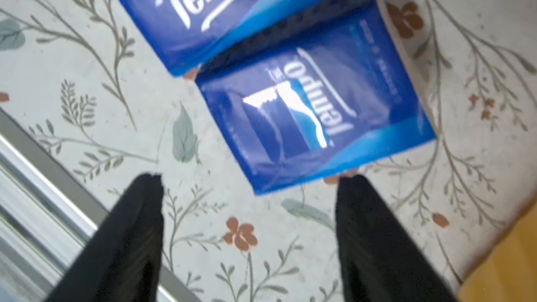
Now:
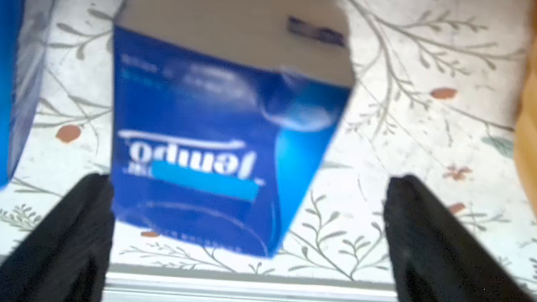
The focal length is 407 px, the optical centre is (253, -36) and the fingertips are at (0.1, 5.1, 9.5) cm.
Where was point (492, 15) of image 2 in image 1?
[503, 186]
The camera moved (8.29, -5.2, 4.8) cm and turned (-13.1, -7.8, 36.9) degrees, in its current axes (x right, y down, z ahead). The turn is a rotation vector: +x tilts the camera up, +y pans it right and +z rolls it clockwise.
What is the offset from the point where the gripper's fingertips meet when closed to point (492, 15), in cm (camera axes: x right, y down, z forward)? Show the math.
In image 1: (503, 186)
Lens distortion: small
Corrected for the turn = (503, 186) rotated by (13.1, 7.8, -36.9) degrees = (632, -116)
Disparity in x = 632 - 492 = 140 px
Pixels from centre = 632 - 253 = 379 px
Depth = (focal length · move right - pixels from centre · move ahead) / disparity = (407 · 8.29 - 379 · 4.8) / 140 = (3374.03 - 1819.2) / 140 = 1554.83 / 140 = 11.1 cm
Right of the camera = (x - centre x) · depth / focal length = (492 - 253) · 11.1 / 407 = 6.5 cm
Down from the camera = (y - centre y) · depth / focal length = (15 - (-36)) · 11.1 / 407 = 1.4 cm
From the fingertips = (right, down, depth) - fingertips = (6.5, 1.4, 11.1) - (0.1, 5.1, 9.5) = (6.4, -3.7, 1.6) cm
If I closed now, would that point be between the fingertips? no
